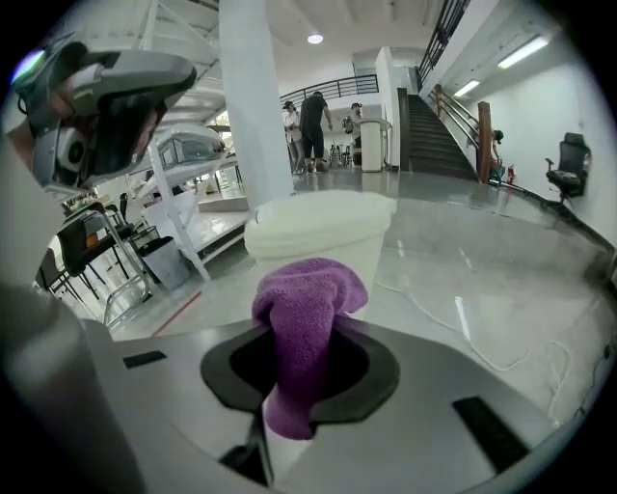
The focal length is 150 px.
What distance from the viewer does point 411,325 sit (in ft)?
1.322

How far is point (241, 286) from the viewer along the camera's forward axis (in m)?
0.712

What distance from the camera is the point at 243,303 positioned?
61.2 cm

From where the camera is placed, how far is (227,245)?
2.874 feet

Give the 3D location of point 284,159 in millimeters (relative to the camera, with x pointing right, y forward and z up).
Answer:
(-143, 858, 542)

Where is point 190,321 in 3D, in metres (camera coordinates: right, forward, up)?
(-0.546, 0.525, -0.365)

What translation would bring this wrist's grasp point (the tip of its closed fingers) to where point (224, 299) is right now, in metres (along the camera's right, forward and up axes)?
(-0.404, 0.533, -0.223)

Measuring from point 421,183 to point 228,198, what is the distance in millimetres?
1744

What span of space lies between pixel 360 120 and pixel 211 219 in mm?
2247

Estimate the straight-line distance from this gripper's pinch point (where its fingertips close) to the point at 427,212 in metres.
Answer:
0.829

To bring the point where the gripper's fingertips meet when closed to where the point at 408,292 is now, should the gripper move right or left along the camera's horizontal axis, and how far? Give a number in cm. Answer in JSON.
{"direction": "right", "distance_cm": 42.9}

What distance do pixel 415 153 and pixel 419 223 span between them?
234.0 cm

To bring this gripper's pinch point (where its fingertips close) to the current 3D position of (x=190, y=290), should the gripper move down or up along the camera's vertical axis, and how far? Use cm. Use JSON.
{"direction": "down", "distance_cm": 22.4}

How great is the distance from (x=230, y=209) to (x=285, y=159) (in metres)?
0.735

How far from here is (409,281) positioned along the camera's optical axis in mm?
570

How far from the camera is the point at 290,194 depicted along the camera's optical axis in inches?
38.36

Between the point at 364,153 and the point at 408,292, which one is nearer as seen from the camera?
the point at 408,292

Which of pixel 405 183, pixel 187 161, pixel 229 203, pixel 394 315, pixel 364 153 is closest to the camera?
pixel 394 315

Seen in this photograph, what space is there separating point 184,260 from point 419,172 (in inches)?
121.41

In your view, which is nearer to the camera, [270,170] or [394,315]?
[394,315]

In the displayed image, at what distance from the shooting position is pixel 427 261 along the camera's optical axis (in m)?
0.643

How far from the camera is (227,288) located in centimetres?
71.0

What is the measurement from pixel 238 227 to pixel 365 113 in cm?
672.1

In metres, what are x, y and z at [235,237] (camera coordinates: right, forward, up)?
(-0.485, 0.932, 0.041)

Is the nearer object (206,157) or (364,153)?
(206,157)

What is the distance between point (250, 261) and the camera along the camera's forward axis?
0.894 metres

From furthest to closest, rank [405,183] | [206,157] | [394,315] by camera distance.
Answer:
[405,183] → [206,157] → [394,315]
